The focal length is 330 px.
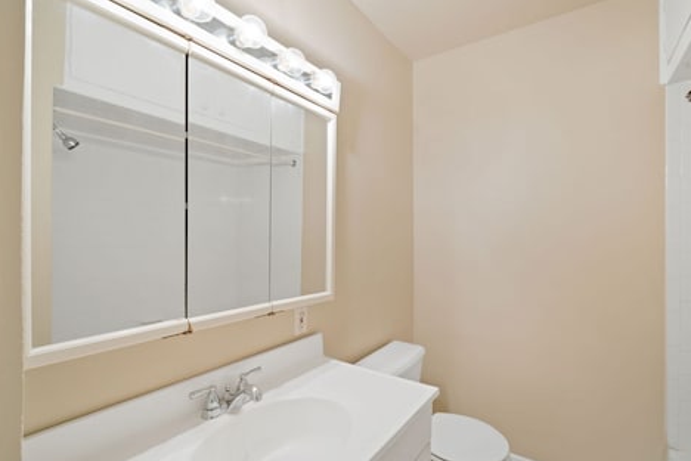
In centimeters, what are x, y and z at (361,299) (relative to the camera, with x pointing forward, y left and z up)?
(163, -9, -34)

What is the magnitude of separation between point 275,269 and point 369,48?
49.2 inches

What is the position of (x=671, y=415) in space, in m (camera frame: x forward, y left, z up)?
(1.25, -1.39, -0.79)

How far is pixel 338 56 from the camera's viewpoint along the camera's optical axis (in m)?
1.53

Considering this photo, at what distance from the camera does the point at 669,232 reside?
1.27 meters

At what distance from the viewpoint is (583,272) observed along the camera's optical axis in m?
1.47

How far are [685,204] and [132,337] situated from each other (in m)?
1.99

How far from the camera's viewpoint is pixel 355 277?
1.60 m

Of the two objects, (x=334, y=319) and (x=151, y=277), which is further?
(x=334, y=319)

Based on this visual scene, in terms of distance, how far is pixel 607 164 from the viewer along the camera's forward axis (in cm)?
141

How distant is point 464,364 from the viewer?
183cm

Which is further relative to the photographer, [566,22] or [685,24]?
[566,22]

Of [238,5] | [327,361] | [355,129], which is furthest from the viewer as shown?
[355,129]

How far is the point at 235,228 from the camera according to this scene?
43.4 inches

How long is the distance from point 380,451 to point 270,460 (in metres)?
0.39

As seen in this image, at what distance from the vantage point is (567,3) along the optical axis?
4.82 ft

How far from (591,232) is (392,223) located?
3.23 ft

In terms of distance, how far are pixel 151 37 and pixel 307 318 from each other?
39.2 inches

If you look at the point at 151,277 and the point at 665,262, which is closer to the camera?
the point at 151,277

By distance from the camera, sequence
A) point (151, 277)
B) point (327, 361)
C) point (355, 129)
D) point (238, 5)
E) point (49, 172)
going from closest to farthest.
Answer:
point (49, 172), point (151, 277), point (238, 5), point (327, 361), point (355, 129)

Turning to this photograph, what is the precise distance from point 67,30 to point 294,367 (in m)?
1.11

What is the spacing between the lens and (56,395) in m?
0.79

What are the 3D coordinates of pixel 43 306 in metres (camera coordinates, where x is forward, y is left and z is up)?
(0.75, 0.60, -0.15)
